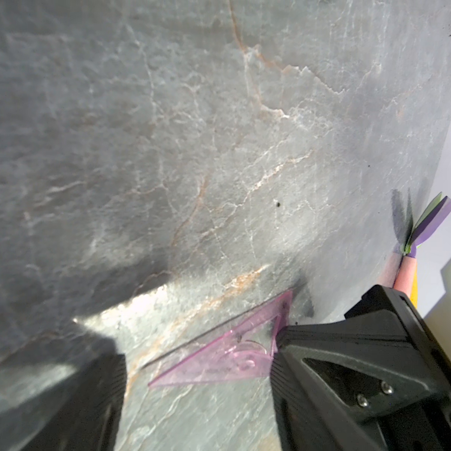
> The pink triangle ruler, left or right of the fingertips, and how much?
right 0.9 in
> The pink triangle ruler — how far ahead of the fingertips along the approach axis?
1.5 in
